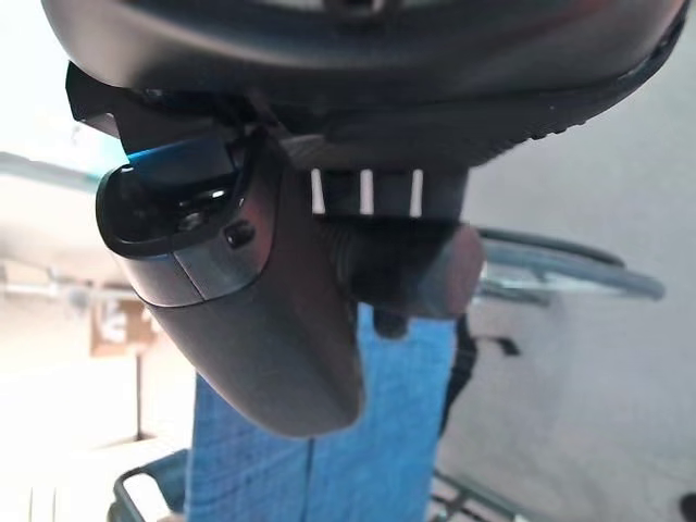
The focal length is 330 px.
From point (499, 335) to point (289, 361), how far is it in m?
0.901

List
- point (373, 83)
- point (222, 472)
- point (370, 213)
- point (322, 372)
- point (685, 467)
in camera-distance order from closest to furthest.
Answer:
point (373, 83) → point (322, 372) → point (370, 213) → point (222, 472) → point (685, 467)

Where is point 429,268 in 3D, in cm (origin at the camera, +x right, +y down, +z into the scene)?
(2.4, -0.1, 9.8)

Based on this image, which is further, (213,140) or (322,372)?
(322,372)

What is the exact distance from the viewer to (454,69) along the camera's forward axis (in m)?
0.046

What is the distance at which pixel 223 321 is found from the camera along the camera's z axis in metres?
0.062

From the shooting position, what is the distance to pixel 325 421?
9.1 centimetres

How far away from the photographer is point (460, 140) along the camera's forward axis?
6.5cm

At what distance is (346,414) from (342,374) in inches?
0.64

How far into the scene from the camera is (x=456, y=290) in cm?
10.2

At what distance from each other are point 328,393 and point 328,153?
0.192 feet

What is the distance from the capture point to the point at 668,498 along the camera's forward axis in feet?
1.979

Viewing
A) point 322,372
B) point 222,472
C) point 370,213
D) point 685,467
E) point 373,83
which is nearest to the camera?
point 373,83

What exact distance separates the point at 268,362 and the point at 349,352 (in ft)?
0.079

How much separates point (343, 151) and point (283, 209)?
0.070 feet

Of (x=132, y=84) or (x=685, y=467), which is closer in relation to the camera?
(x=132, y=84)

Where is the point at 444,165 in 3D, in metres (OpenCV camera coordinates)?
(0.024, -0.027, 0.083)

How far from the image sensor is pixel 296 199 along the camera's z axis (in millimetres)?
65

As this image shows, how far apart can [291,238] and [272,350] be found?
24 mm

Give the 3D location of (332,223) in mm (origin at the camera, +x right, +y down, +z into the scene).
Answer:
(-5, -17, 112)

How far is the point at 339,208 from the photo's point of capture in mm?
121

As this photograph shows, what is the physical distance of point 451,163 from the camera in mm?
79

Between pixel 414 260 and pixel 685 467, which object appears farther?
pixel 685 467
